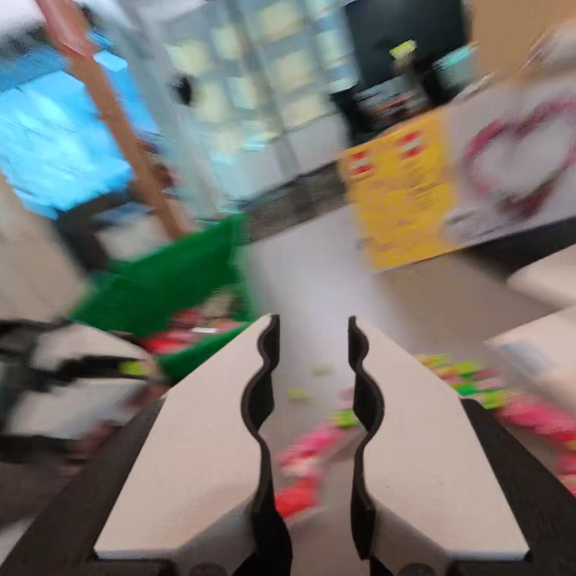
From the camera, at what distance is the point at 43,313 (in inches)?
135.33

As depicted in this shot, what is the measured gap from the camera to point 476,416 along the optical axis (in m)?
0.083

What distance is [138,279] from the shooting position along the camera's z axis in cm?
62.0

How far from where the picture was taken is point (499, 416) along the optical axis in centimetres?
22.7

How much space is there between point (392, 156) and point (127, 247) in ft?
13.078

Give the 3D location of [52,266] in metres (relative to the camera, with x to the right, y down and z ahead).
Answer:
(-2.143, -0.131, 3.990)

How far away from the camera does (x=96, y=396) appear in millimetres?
198

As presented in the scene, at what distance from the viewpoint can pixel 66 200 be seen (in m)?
4.850

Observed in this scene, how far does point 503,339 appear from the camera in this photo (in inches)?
11.53

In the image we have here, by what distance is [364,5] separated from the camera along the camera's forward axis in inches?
218.83

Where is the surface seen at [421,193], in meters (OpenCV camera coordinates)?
(0.146, -0.094, 0.447)

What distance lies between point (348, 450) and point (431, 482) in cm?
19.8

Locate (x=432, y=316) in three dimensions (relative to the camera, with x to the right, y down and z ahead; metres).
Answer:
(0.134, 0.030, 0.360)

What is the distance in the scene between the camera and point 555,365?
24.8 centimetres
